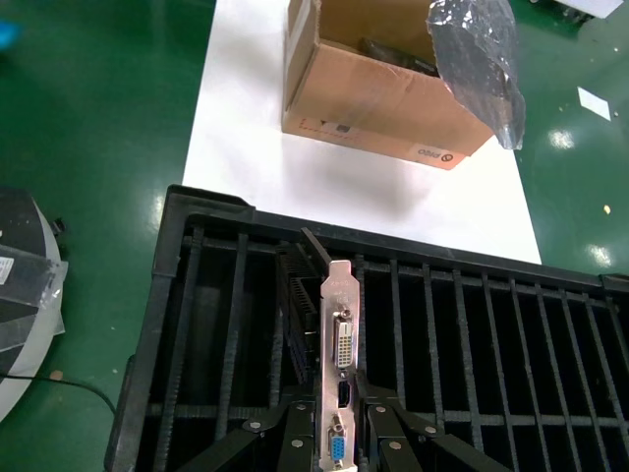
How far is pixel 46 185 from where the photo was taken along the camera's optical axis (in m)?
1.083

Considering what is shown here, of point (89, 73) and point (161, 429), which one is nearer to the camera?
point (161, 429)

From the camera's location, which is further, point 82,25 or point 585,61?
point 585,61

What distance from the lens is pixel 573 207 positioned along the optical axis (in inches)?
76.32

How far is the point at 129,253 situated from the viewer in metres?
1.087

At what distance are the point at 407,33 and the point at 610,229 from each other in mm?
1902

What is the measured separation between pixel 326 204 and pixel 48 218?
35.27 inches

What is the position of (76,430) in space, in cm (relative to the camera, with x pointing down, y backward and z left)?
(44.6, -88.7, 56.0)

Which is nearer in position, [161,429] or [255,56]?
[161,429]

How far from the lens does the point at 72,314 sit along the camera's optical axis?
978 millimetres

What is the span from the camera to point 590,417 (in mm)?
411

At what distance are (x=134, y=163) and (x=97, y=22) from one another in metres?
0.606

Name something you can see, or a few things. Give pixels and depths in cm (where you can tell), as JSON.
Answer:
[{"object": "graphics card", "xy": [337, 333]}, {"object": "black container", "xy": [157, 324], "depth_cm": 29.6}]

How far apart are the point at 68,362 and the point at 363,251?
2.926 ft

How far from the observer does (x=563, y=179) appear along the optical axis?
6.575 ft

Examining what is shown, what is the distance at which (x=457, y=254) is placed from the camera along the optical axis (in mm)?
426

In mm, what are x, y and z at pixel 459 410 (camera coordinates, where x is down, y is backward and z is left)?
(170, -379, -142)

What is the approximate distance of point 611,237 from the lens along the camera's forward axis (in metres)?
1.952
